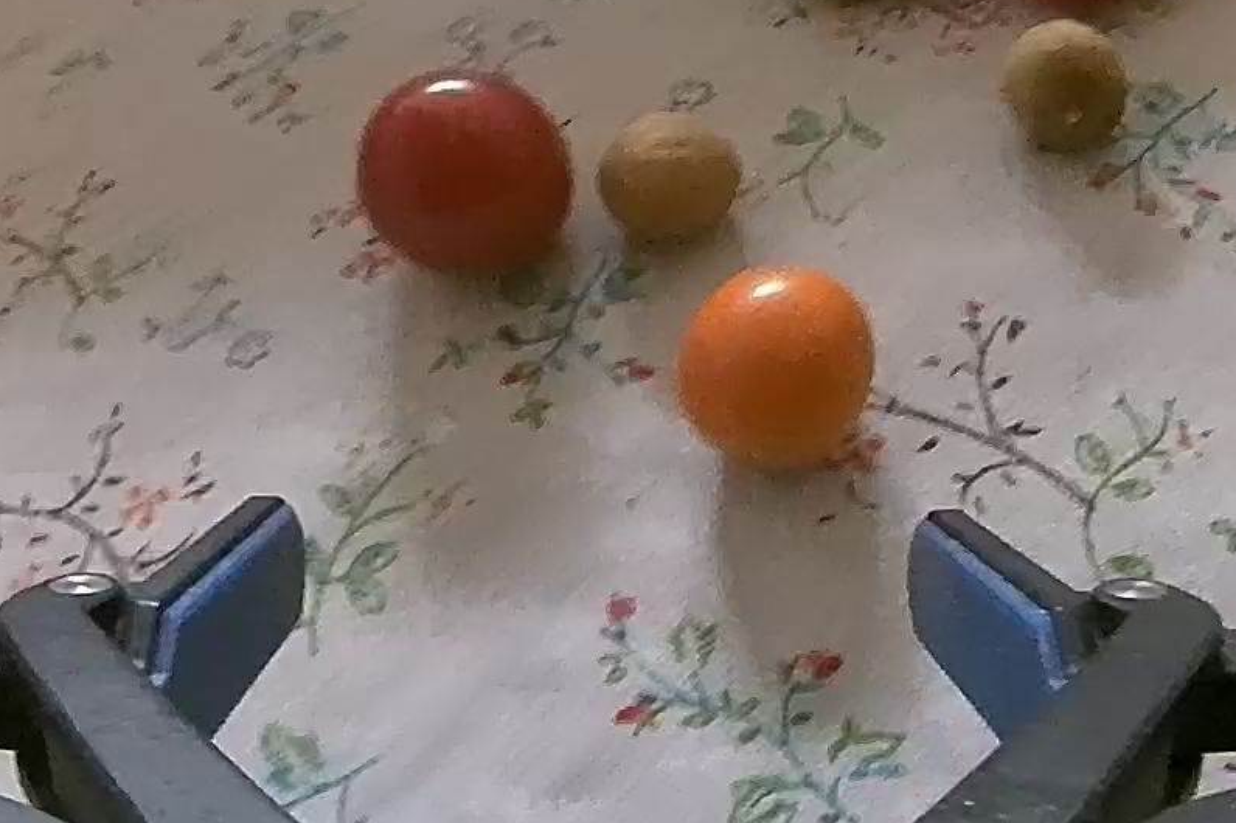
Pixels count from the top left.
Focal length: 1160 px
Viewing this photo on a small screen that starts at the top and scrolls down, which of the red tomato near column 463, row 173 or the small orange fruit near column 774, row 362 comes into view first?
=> the red tomato
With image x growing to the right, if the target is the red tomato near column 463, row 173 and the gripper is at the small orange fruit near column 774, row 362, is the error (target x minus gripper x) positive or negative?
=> negative
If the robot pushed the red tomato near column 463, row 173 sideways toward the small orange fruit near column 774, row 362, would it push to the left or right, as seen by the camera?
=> right
